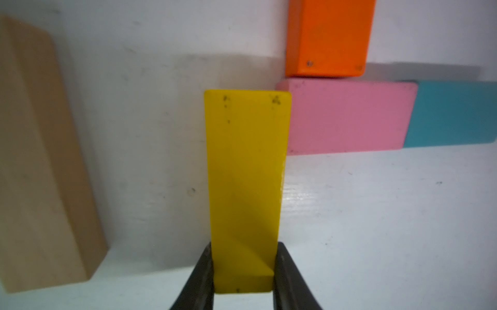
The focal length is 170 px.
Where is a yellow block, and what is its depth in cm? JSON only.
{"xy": [246, 175], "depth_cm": 6.8}
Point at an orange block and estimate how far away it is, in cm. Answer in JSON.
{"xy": [329, 37], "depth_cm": 6.0}
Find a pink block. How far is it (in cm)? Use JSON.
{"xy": [346, 118], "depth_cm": 6.9}
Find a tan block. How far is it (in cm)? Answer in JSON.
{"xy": [40, 161], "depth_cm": 5.5}
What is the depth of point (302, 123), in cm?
6.7
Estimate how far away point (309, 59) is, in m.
0.061
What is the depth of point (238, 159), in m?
0.066
